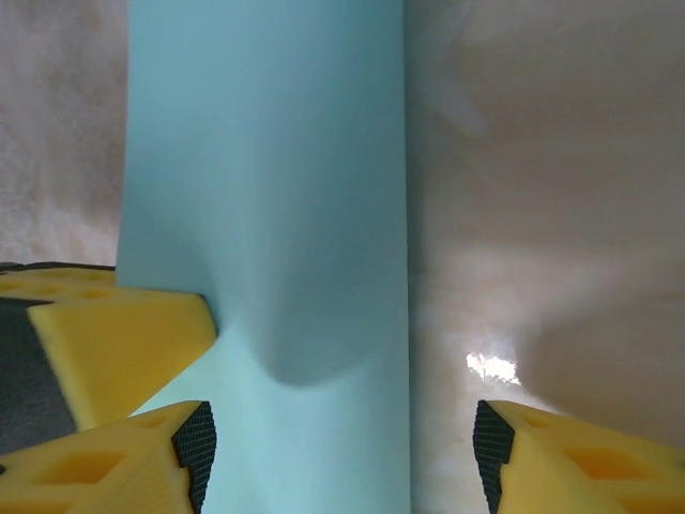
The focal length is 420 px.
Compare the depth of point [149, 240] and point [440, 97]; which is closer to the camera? point [440, 97]
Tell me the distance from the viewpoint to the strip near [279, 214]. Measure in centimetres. 10.7
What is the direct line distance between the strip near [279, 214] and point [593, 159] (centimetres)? 6.9
